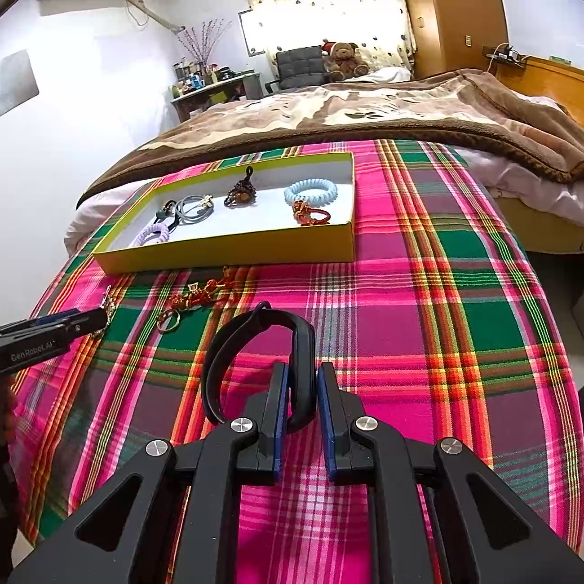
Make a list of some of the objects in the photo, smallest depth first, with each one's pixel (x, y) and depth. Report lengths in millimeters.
1. yellow and white box: [266, 231]; 186 mm
2. gold ring: [173, 314]; 200 mm
3. purple coiled hair tie: [161, 228]; 278 mm
4. light blue coiled bracelet: [294, 193]; 279 mm

